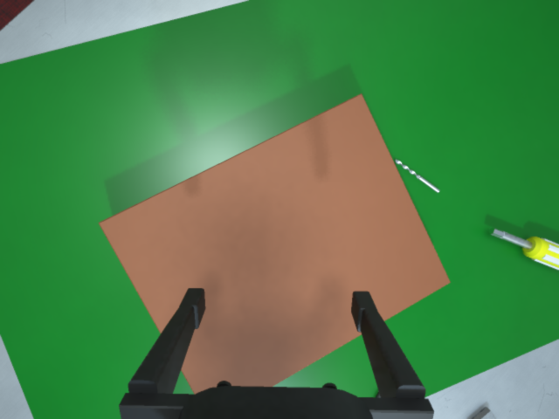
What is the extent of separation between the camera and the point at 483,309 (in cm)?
31.3

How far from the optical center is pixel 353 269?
0.262m

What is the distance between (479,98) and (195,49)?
0.252 meters

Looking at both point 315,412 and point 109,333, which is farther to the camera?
point 109,333

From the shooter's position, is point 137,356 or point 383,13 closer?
point 137,356

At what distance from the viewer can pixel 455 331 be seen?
0.310m

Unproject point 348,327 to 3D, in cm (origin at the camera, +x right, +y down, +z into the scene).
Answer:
(5.3, 9.1, 26.2)

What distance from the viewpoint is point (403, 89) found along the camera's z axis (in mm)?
298

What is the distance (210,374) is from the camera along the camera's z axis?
0.816 ft

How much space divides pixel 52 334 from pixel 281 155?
0.223 m

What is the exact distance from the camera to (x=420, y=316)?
305 mm

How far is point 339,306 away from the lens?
261 mm

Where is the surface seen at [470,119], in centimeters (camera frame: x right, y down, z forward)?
(17.2, -8.1, 30.7)

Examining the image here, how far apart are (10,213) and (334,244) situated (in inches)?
9.67

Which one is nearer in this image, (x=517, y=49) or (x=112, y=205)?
(x=112, y=205)

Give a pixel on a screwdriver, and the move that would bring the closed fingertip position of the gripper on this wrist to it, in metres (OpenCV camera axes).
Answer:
[533, 247], offset (0.225, -0.015, 0.118)

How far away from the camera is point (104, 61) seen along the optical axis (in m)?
0.263

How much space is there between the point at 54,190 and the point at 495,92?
0.383 meters

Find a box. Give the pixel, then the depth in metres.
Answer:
(280,249), 0.254 metres
